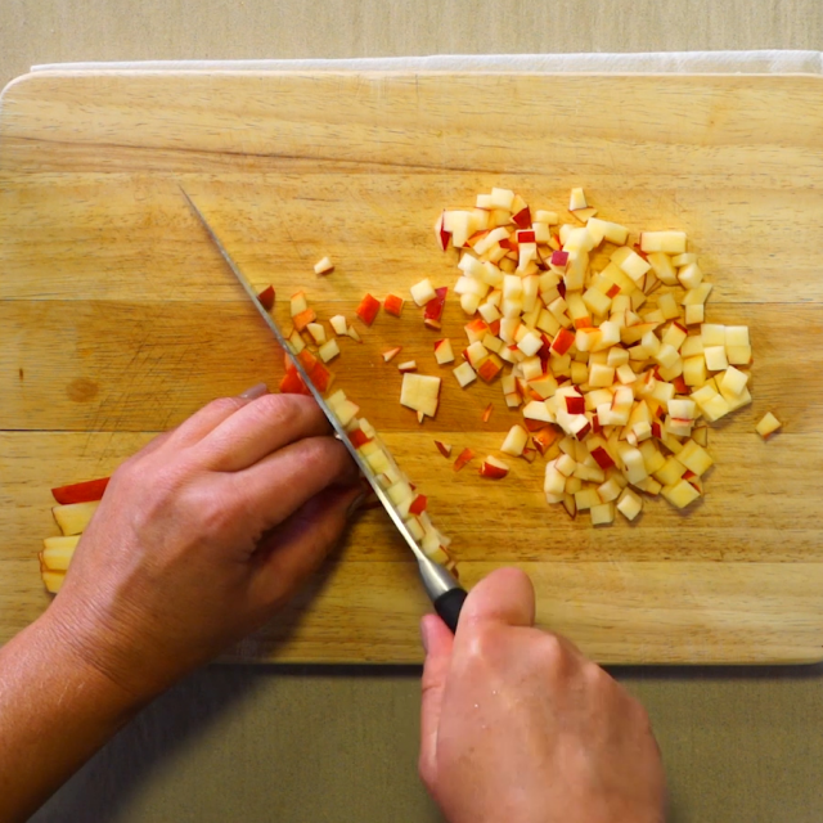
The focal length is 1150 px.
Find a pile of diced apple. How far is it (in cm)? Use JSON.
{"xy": [592, 349], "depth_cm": 54.0}
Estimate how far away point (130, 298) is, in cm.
54.9
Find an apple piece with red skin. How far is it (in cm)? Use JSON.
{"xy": [81, 491], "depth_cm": 54.7}
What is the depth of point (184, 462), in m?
0.496
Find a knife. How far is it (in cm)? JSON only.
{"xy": [427, 569], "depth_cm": 50.2}
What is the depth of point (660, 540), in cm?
55.1
